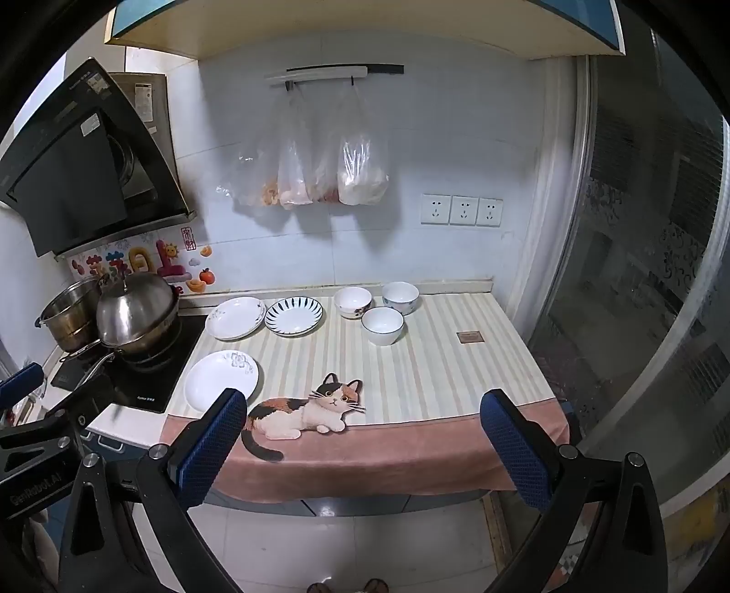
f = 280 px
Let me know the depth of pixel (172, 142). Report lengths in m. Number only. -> 0.585
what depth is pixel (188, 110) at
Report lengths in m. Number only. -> 0.534
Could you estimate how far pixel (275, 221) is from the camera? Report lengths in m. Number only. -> 0.800
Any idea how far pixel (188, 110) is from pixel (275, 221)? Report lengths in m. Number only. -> 0.469
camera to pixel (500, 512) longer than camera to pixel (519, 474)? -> Yes.
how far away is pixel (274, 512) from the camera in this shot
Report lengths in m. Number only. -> 0.946
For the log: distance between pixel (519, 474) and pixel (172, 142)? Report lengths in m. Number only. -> 0.987
